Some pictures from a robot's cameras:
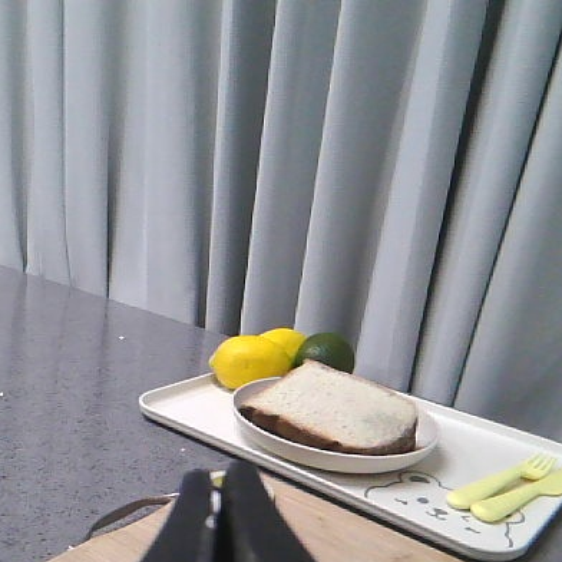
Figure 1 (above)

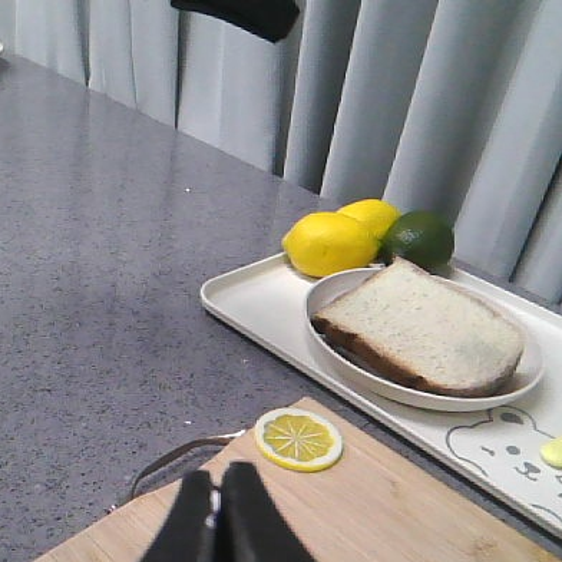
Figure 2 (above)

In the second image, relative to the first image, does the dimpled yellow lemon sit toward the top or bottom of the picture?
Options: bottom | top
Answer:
top
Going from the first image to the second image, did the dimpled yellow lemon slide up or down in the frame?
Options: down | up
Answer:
up
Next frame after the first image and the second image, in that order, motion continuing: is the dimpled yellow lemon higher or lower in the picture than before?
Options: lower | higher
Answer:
higher
